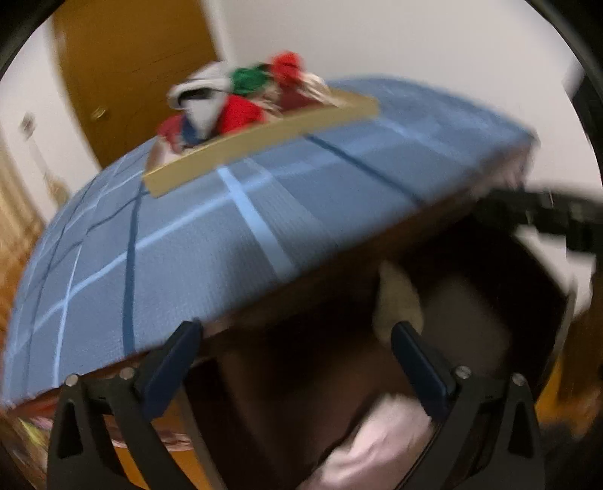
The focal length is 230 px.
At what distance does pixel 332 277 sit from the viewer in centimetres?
11.8

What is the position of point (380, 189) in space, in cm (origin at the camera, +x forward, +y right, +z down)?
(14.1, 5.6, -4.5)

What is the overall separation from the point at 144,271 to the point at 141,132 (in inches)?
48.53

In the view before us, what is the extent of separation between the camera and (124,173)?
0.954ft

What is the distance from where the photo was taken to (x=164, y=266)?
5.15 inches

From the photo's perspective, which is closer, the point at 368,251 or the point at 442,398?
the point at 442,398

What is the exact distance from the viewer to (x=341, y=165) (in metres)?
0.168

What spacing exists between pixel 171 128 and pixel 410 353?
1.156 ft

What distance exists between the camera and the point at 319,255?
0.115 m

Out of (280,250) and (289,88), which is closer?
(280,250)

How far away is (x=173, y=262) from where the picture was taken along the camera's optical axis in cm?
13.2

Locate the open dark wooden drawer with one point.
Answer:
(490, 264)

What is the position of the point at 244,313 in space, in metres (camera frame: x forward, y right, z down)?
(0.104, -0.024, 0.026)

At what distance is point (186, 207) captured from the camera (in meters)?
0.169

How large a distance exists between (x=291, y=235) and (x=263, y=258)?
0.80 inches

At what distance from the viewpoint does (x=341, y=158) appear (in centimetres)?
17.5

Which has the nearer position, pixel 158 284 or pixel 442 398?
pixel 442 398
